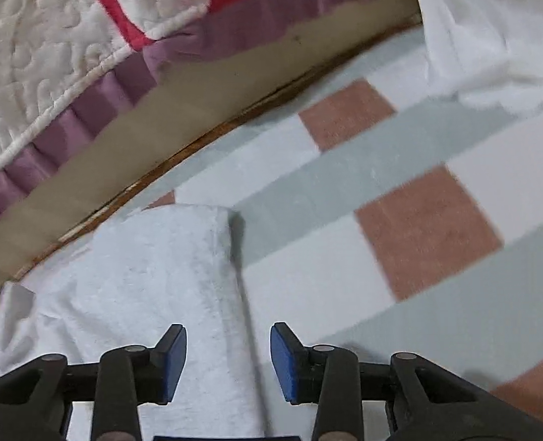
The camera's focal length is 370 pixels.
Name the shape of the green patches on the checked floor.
The patches on the floor are reddish-brown rather than green, and they are squares.

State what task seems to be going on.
Possibly picking up or handling white cloth

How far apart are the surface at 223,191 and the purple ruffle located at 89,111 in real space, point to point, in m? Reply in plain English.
The surface at 223,191 and the purple ruffle located at 89,111 sit about 0.15 m from each other.

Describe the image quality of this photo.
Slightly soft and a bit grainy

